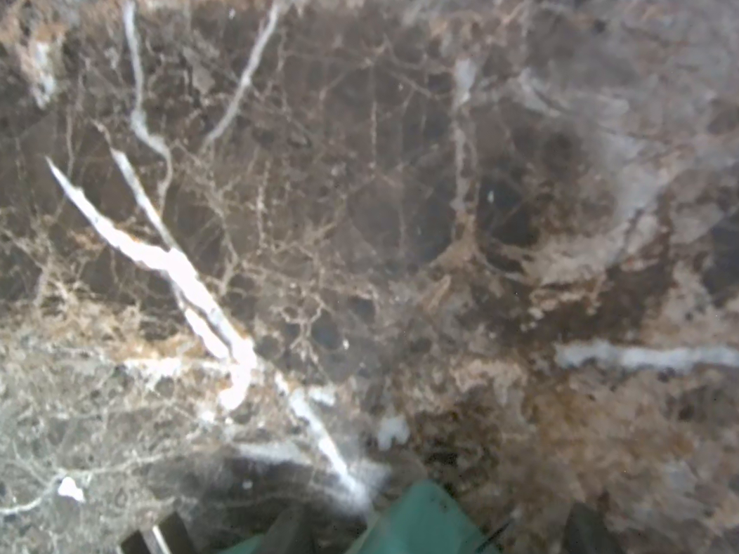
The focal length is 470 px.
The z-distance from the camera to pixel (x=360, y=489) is 0.11 m.
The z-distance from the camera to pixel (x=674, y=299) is 0.08 m.
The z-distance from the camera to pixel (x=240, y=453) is 0.12 m.
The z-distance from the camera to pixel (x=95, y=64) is 0.13 m.
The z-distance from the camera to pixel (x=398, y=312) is 0.10 m.
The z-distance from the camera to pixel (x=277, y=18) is 0.11 m.
